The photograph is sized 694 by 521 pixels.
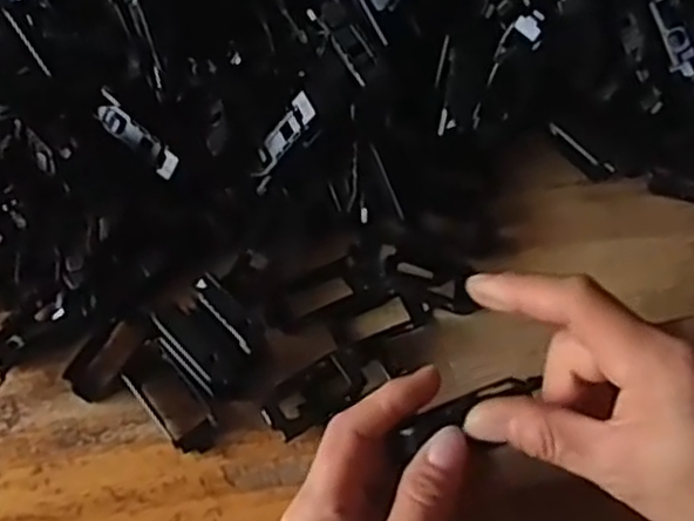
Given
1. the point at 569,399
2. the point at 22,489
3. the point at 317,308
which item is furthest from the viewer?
the point at 317,308

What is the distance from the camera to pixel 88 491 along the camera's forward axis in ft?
1.15

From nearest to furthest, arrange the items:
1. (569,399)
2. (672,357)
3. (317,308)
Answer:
(672,357)
(569,399)
(317,308)

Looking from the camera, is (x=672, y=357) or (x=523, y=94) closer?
(x=672, y=357)

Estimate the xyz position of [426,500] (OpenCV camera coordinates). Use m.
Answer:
(0.028, 0.085, 0.289)

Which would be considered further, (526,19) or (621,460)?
(526,19)

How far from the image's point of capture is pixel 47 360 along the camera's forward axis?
369mm

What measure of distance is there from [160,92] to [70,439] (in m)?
0.17

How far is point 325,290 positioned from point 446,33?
0.14 metres

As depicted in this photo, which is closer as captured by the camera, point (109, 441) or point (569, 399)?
point (569, 399)

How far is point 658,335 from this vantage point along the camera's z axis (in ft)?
0.86

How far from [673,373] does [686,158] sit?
19.4 centimetres

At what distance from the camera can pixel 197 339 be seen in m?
0.36

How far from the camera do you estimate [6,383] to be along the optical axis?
1.202 feet

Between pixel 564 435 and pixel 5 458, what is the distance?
23.8 cm

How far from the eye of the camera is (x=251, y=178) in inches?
15.84

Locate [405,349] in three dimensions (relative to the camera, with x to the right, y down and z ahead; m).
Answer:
(0.028, 0.042, 0.383)

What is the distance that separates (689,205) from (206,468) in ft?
0.91

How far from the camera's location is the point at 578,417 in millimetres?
288

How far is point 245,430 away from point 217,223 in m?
0.10

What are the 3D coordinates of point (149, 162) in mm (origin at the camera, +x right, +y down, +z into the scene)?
(-98, -49, 395)

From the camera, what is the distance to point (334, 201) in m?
0.40

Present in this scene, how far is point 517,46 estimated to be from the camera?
1.278 feet
